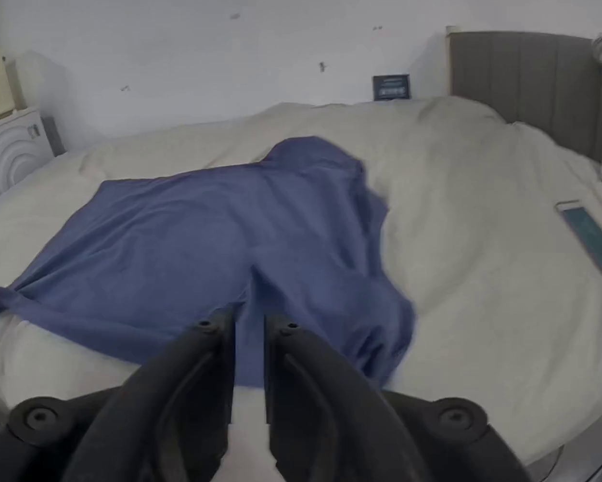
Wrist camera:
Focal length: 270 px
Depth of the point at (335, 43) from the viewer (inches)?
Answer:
Depth: 37.7 in.
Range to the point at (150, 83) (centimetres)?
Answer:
Approximately 101.7 cm.
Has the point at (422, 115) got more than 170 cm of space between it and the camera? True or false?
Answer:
false
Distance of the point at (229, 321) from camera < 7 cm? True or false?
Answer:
false
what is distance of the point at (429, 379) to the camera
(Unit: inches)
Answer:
It's about 8.5 in away.
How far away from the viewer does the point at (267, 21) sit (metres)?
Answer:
Around 0.888 m.
